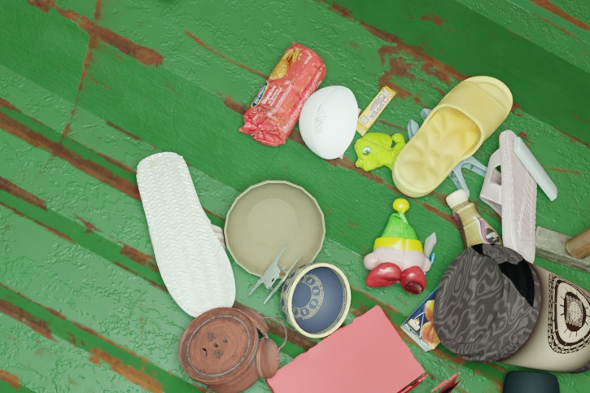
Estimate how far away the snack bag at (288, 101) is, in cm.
119.0
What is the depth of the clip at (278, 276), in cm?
111.8
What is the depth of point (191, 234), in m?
1.110
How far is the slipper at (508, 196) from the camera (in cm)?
120.3
